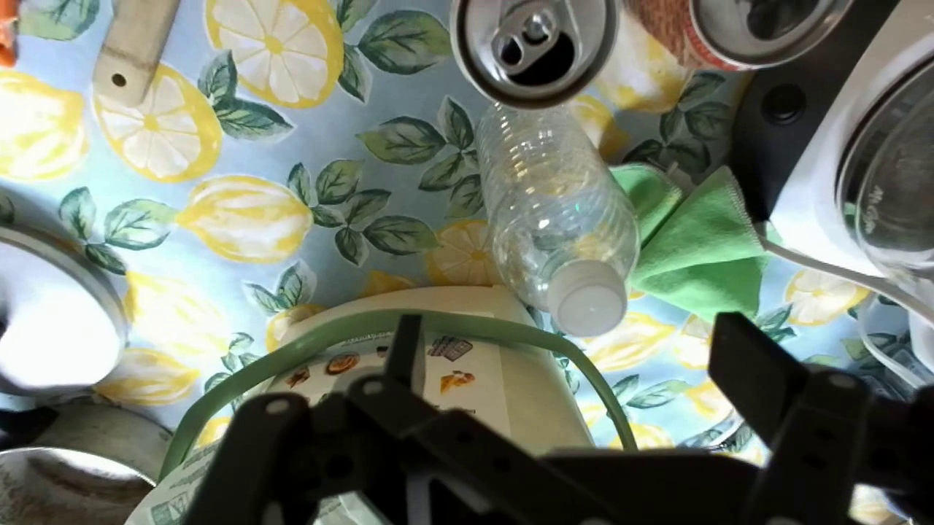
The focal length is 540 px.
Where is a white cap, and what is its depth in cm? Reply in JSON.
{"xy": [585, 286], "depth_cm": 18.7}
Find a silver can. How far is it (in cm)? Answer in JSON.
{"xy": [533, 44], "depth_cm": 17.7}
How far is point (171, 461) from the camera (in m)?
0.329
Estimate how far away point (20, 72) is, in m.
0.317
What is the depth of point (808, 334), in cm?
46.7
